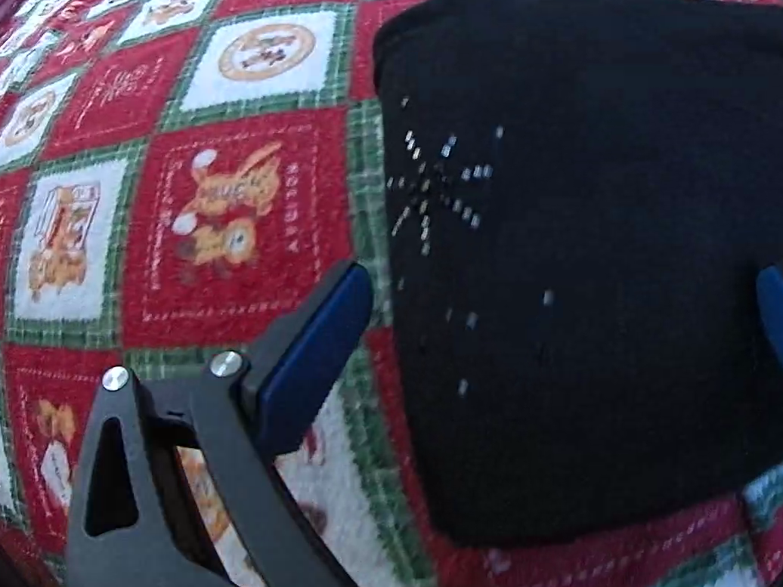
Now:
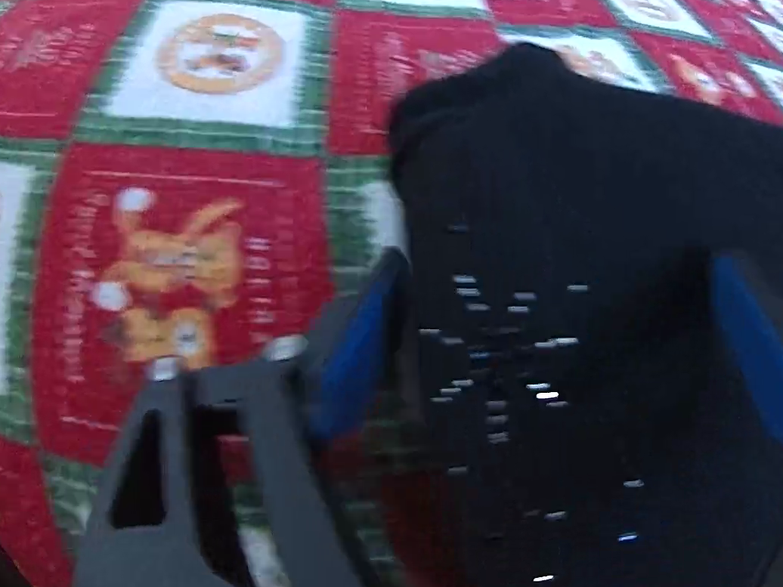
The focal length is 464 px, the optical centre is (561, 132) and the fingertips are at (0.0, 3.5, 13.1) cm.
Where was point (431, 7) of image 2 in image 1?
out of view
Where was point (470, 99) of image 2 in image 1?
[424, 22]
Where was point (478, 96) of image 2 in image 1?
[430, 19]
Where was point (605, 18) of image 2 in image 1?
out of view
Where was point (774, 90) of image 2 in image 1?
out of view
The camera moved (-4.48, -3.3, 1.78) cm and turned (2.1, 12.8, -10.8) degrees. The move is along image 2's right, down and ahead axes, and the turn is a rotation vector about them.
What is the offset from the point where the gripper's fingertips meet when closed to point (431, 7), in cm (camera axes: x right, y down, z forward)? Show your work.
Match in image 1: out of view, so can't triangulate
Depth by eye ≈ 22.9 cm
Right of the camera ≈ -6.8 cm
Down from the camera ≈ -6.5 cm
Offset = (right, down, depth) - fingertips = (-6.8, -6.5, 22.9) - (0.0, 3.5, 13.1) = (-6.8, -10.0, 9.8) cm
Between the fingers? no
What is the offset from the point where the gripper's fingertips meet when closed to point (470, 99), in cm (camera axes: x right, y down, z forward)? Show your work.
Match in image 1: (424, 22)
Lens distortion: small
Corrected for the turn = (424, 22) rotated by (-2.1, -12.8, 10.8) degrees = (328, -5)
Parallax in x = 328 - 470 = -142 px
Pixels from centre = 328 - 561 = -233 px
Depth = (focal length * move right - pixels from centre * move ahead) / parallax = (464 * (-4.48) - (-233) * 1.78) / (-142) = (-2078.72 - (-414.74)) / (-142) = -1663.98 / (-142) = 11.7 cm
Right of the camera = (x - centre x) * depth / focal length = (470 - 561) * 11.7 / 464 = -2.3 cm
Down from the camera = (y - centre y) * depth / focal length = (99 - 132) * 11.7 / 464 = -0.8 cm
Offset = (right, down, depth) - fingertips = (-2.3, -0.8, 11.7) - (0.0, 3.5, 13.1) = (-2.3, -4.3, -1.4) cm
Between the fingers? no
